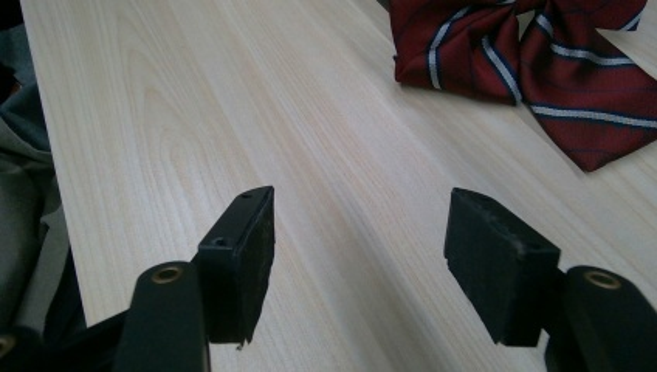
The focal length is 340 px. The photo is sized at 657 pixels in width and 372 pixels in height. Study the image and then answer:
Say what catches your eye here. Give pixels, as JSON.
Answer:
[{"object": "red tie", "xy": [527, 70]}]

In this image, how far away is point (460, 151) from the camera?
0.573ft

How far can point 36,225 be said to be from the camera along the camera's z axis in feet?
0.862

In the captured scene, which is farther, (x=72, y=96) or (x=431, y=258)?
(x=72, y=96)

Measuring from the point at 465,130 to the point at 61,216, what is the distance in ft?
0.950

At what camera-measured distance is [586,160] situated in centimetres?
16.0

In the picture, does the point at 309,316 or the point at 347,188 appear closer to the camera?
the point at 309,316

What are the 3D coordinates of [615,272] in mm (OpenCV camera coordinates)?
(124, 37, 144)

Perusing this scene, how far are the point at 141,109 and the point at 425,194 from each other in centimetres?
18.1

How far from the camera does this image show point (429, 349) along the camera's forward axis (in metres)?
0.141

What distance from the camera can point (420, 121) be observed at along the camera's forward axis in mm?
184

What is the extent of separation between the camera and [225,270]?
6.9cm

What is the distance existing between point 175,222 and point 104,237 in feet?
0.134

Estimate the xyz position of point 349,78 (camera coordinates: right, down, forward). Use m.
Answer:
(0.013, -0.064, 0.201)

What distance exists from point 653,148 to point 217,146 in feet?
0.736

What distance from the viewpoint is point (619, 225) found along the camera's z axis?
0.151m

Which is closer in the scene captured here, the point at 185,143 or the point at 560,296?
the point at 560,296

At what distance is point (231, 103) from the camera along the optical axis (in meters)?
0.205
